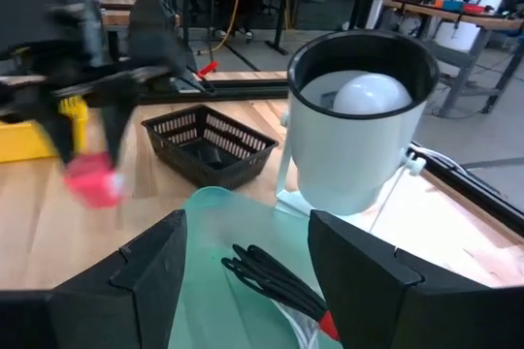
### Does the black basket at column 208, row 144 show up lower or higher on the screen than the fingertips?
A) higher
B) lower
A) higher

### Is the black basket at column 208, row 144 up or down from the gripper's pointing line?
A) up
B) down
B) down

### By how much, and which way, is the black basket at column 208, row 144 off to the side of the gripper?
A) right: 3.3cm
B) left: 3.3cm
B) left: 3.3cm

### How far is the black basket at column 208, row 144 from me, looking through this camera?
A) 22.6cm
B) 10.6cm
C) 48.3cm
C) 48.3cm

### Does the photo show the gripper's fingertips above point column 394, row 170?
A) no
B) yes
A) no

